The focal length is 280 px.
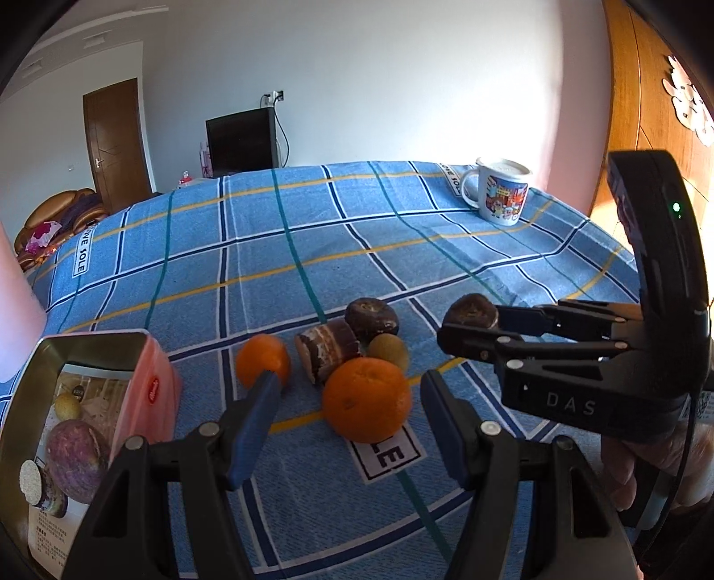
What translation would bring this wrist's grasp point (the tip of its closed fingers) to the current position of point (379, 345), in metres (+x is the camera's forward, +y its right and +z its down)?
(0.031, 0.018, -0.010)

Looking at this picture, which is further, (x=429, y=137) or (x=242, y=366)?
(x=429, y=137)

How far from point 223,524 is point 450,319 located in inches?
6.34

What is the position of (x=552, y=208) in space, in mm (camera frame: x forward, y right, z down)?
(356, 353, -168)

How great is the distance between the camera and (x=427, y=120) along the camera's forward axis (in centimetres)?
95.0

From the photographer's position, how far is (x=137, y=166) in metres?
2.686

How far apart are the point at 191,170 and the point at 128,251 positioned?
2791 millimetres

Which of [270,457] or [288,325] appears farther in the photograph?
[288,325]

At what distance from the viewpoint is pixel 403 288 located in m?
0.239

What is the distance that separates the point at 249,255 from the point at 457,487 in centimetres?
28.1

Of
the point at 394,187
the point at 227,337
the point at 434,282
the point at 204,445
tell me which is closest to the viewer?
the point at 204,445

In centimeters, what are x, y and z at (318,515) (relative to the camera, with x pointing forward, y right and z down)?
(10.2, -1.5, 10.1)

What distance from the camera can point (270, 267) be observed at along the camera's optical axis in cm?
26.3

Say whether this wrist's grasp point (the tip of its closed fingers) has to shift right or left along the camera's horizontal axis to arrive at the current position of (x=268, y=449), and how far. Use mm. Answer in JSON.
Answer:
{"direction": "left", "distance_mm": 43}

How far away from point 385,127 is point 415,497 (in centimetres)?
134.8

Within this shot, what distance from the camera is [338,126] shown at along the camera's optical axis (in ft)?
3.918

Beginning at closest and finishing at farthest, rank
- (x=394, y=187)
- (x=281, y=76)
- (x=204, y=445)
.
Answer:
1. (x=204, y=445)
2. (x=394, y=187)
3. (x=281, y=76)

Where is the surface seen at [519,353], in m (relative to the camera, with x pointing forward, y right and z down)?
(0.102, 0.074, 0.021)

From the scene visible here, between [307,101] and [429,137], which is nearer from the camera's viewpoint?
[429,137]

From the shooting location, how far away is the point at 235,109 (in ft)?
4.874

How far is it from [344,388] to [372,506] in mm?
63

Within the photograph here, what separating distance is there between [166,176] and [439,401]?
3.983 meters

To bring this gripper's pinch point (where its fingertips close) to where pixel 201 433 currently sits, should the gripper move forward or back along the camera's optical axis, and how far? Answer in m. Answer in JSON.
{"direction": "back", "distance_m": 0.061}

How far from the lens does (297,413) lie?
0.481 ft

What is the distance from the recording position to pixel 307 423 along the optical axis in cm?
14.2

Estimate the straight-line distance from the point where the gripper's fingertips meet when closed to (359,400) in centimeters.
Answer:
1.4

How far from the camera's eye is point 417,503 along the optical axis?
0.349ft
